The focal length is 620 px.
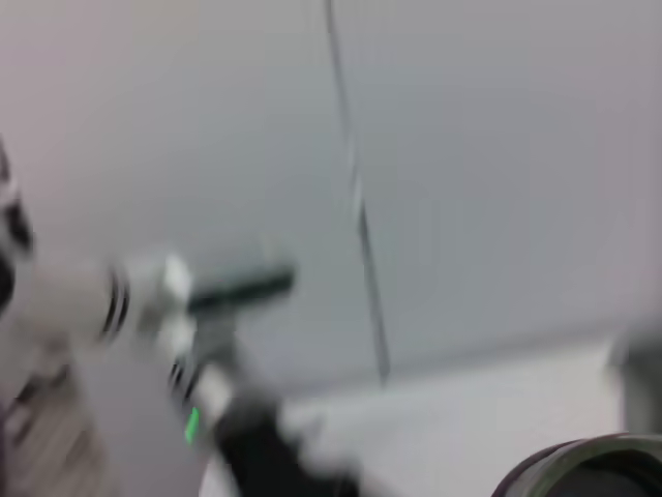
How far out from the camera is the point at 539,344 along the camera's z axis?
73.9 centimetres

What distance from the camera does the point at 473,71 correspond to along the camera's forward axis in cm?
72.5

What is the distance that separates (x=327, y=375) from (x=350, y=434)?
0.123 m

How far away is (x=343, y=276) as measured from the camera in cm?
81.8

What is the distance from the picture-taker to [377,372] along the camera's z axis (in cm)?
76.0

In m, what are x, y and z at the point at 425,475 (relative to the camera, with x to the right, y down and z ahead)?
(0.082, 0.208, 0.587)

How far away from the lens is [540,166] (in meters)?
0.763

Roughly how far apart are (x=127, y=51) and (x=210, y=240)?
239 millimetres

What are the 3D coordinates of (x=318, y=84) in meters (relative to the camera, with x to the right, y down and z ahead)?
(-0.022, -0.195, 0.733)

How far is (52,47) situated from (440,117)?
44.5 cm

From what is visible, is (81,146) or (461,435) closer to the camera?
(461,435)

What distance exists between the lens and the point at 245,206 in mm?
781

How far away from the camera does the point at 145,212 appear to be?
778 millimetres

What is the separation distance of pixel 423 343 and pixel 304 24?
1.351 feet

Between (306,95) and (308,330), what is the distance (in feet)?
1.003

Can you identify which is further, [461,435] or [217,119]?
[217,119]

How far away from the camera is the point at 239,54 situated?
71.6 centimetres

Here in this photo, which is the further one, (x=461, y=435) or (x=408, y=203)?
(x=408, y=203)

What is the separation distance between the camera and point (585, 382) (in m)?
0.660

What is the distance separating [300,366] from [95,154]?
361 millimetres

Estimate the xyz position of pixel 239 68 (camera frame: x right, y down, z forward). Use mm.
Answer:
(-112, -210, 722)
